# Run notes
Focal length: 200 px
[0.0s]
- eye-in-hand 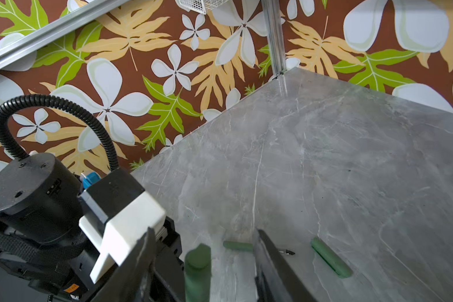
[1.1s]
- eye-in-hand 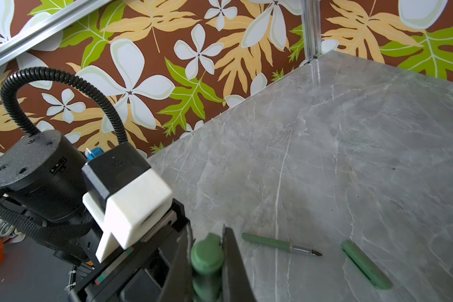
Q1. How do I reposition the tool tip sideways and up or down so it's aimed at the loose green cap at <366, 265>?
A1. right by 21.9cm / down by 17.5cm

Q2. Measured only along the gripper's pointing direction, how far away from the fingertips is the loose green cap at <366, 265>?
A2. approximately 9.1cm

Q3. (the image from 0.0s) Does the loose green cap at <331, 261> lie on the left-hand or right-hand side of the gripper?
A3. right

